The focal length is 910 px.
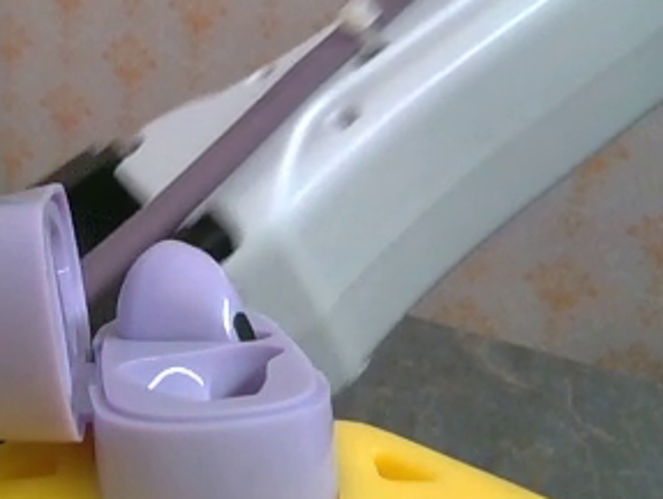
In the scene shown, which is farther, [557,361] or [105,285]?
[557,361]

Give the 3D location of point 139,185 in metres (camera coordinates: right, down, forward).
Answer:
(-0.041, -0.013, 0.191)

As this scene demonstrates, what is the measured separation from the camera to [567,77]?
7.89 inches

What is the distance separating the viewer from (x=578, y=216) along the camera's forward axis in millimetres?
777

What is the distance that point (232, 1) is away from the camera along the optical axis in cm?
79.8

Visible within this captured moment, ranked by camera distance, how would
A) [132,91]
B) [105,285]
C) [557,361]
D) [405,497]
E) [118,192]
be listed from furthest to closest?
[132,91]
[557,361]
[118,192]
[105,285]
[405,497]

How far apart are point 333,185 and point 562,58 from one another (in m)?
0.06

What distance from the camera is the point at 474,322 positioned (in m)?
0.84

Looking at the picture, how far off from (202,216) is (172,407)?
0.11 meters

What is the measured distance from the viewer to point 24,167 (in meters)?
0.94

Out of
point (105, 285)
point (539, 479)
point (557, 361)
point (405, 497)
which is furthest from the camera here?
point (557, 361)

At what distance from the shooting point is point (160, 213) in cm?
17.5

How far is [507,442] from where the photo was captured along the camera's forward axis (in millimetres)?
659

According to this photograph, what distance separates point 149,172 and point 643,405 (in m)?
0.60

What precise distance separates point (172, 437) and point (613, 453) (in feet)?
2.10

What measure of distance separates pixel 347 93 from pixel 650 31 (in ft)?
0.24

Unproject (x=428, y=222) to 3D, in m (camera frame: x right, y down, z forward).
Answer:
(0.020, -0.006, 0.195)

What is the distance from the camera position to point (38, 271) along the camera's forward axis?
6.8 centimetres

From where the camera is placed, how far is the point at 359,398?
67.7 cm

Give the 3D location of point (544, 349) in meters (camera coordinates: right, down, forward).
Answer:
(0.181, 0.084, 0.833)

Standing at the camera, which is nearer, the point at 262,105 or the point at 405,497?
the point at 405,497

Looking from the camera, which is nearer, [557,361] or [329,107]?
[329,107]
